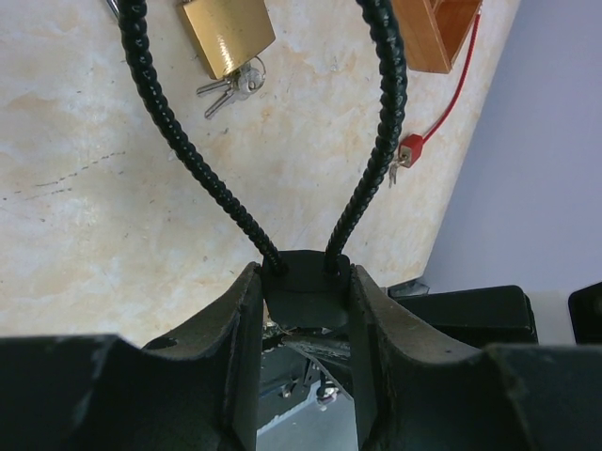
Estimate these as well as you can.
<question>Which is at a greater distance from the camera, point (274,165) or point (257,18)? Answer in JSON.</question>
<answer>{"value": "point (274,165)"}</answer>
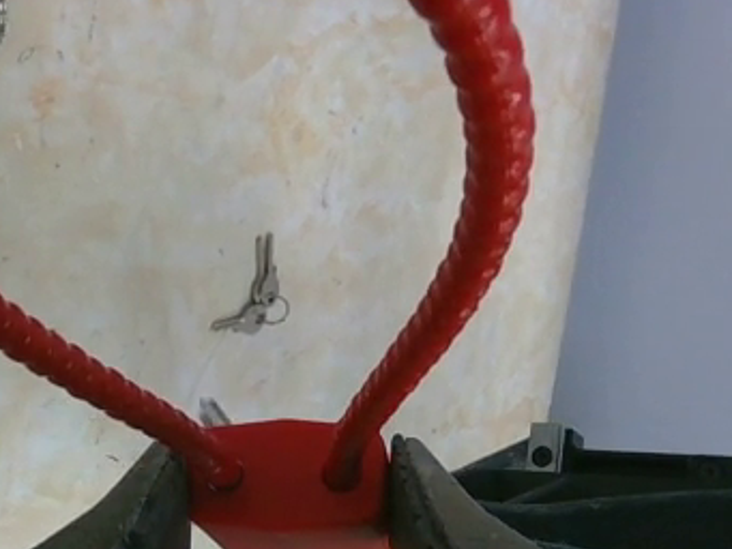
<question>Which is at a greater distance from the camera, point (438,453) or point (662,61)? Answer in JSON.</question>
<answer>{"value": "point (662,61)"}</answer>
